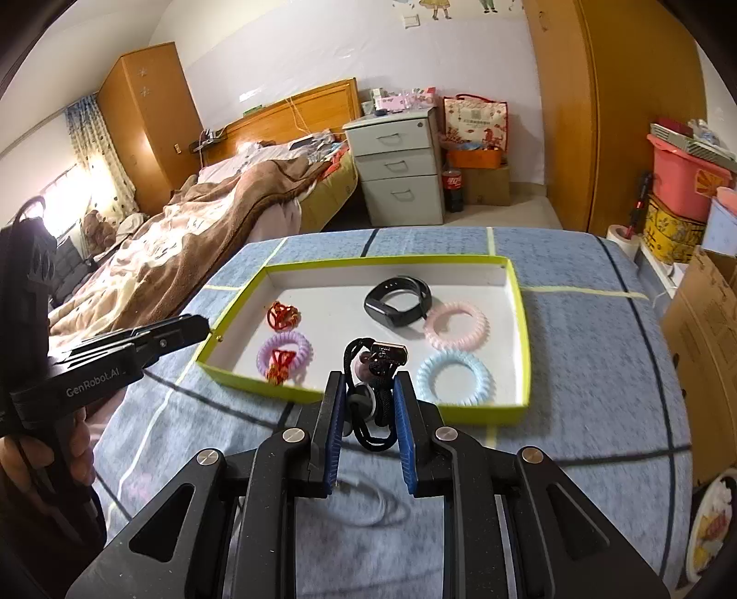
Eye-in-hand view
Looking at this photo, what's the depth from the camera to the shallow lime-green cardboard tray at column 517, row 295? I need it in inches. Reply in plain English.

The depth of the shallow lime-green cardboard tray at column 517, row 295 is 7.9 in.

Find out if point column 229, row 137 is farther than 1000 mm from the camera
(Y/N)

Y.

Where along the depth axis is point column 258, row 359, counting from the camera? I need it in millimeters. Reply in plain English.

The distance between the lens and point column 258, row 359 is 251 mm.

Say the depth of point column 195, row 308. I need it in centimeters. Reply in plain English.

Looking through the camera, point column 195, row 308 is about 36.1 cm away.

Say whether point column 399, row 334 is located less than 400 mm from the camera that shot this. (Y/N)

Y.

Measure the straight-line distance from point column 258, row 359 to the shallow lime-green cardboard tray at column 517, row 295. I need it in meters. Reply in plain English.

The distance separating point column 258, row 359 and the shallow lime-green cardboard tray at column 517, row 295 is roughly 0.234 m.

